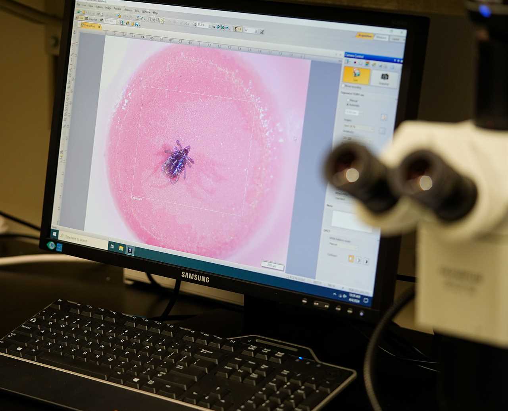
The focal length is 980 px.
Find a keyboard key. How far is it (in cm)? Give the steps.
Position in the image: (72, 365)
Edge pixels: (39, 356), (107, 375)
Span in the image = sqrt((107 - 39)^2 + (375 - 356)^2) = 71 px
Actual span ≈ 9.5 cm
Distance = focal length * actual span / span in the image = 980 * 9.5 / 71 = 131.1 cm
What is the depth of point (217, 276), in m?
1.409
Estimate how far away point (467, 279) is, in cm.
98.0
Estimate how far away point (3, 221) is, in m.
1.914
